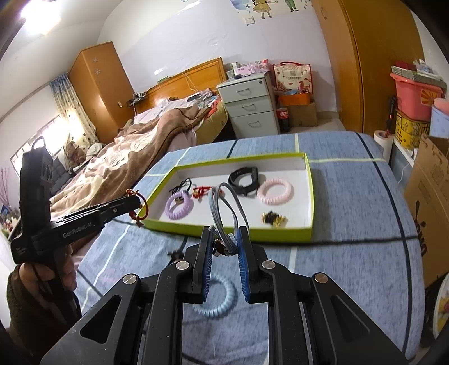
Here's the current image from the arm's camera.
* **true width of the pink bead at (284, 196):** 5.2 centimetres
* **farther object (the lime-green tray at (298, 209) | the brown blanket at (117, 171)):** the brown blanket
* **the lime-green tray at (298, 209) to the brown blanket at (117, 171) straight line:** 86.3 centimetres
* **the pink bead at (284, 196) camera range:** 23.9 centimetres
